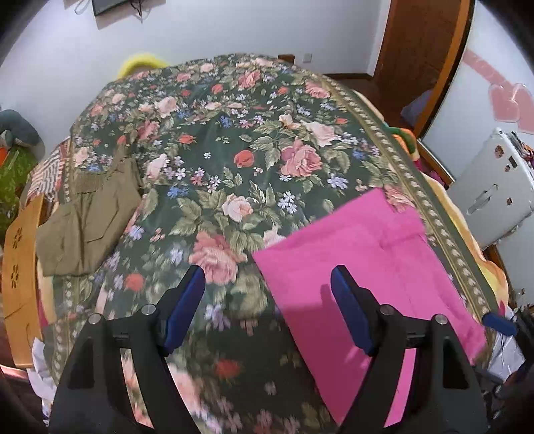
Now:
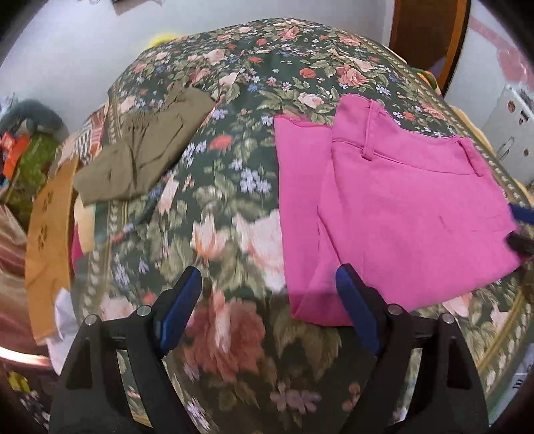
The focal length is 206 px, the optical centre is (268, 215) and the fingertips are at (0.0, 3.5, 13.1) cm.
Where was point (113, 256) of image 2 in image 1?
[71, 332]
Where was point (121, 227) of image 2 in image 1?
[75, 304]
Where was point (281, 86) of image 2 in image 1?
[207, 185]
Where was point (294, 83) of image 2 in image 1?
[224, 177]
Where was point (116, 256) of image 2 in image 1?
[74, 332]
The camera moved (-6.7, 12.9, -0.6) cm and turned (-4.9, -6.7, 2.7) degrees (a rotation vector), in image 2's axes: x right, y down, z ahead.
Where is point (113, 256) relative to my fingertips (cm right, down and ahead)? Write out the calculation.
In image 1: (71, 332)
Lens distortion: too large to triangulate
Estimated depth ~ 22.6 cm
Right of the camera ~ -22.0 cm
Down from the camera ~ 5.9 cm
Offset = (right, down, depth) - fingertips = (-22.0, 5.9, 22.6) - (0.0, 3.5, 13.1) = (-22.0, 2.4, 9.5) cm
Would the fingertips close on that exact spot? no
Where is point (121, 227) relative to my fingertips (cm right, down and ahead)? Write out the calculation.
In image 1: (75, 304)
Lens distortion: too large to triangulate
Estimated depth ~ 25.6 cm
Right of the camera ~ -22.6 cm
Down from the camera ~ 1.9 cm
Offset = (right, down, depth) - fingertips = (-22.6, 1.9, 25.6) - (0.0, 3.5, 13.1) = (-22.6, -1.6, 12.5) cm
Would the fingertips close on that exact spot? no
